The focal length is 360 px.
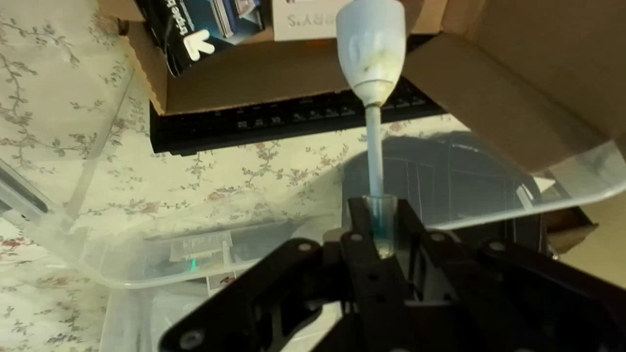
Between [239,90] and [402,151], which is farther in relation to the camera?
[402,151]

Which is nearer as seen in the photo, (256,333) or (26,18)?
(256,333)

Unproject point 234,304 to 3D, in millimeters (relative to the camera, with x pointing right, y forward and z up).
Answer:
(-20, 92, -32)

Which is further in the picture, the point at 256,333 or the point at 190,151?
the point at 190,151

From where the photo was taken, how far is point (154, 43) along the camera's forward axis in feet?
1.193

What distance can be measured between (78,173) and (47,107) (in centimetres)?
13.1

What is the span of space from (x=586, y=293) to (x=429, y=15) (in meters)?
0.425

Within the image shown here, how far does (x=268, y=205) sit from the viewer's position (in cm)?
75.2

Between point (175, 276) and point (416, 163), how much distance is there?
17.36 inches

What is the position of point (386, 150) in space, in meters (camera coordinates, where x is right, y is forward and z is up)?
(0.128, 0.640, 0.050)

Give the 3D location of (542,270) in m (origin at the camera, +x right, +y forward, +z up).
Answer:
(0.068, 0.107, -0.027)

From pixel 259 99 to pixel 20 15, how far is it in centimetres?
24.9

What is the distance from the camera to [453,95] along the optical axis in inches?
15.47

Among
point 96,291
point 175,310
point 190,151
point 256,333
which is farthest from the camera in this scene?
point 96,291

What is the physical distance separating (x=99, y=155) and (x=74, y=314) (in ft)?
1.872

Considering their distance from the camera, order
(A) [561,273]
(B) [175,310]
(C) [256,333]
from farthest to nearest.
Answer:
(B) [175,310]
(A) [561,273]
(C) [256,333]

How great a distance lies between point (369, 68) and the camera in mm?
165

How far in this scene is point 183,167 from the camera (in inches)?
23.60

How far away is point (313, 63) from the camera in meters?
0.425

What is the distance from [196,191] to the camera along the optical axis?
0.657m

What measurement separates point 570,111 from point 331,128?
0.242 m

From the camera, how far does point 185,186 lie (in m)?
0.639

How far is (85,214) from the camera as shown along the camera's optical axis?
2.045ft
